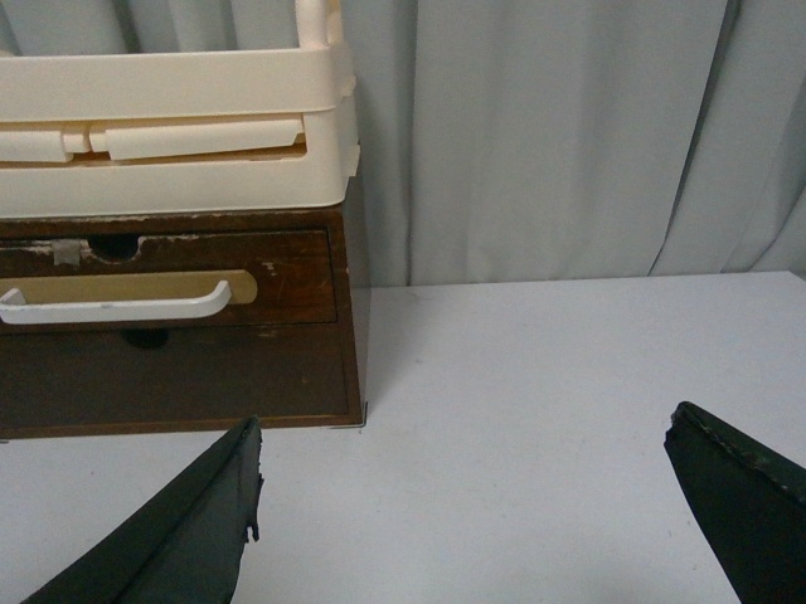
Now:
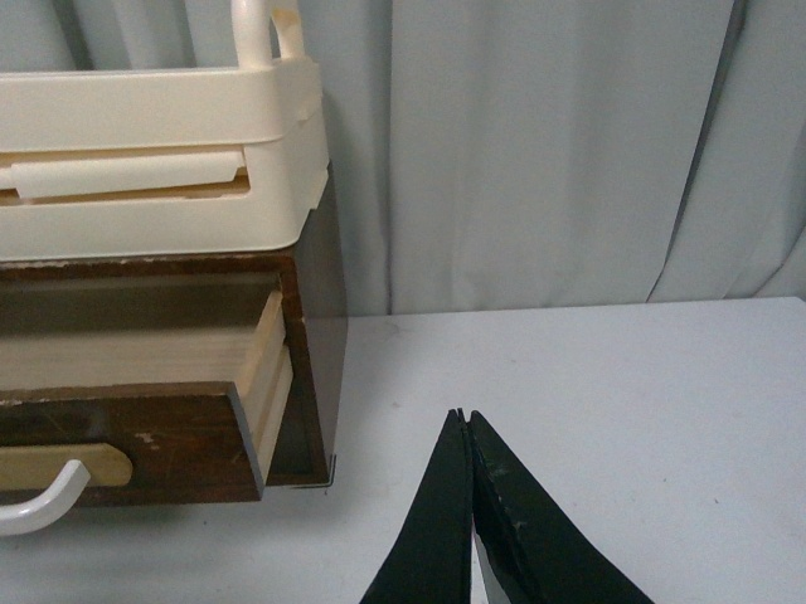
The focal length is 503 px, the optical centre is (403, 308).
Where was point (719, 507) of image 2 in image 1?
hidden
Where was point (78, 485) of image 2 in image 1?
moved
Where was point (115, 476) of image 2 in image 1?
moved
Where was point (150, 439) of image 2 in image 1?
moved
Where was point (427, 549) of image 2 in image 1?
on the gripper
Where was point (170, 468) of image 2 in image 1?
moved
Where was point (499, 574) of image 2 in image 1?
on the gripper
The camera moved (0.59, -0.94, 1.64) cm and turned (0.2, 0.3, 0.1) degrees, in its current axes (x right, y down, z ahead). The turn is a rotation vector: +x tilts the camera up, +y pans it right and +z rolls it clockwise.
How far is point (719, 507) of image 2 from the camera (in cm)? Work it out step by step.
Match in image 1: hidden, so can't triangulate
Depth ≈ 40.1 cm
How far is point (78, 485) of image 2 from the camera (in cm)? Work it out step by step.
Match in image 1: it moved, so can't triangulate
Depth ≈ 21.7 cm
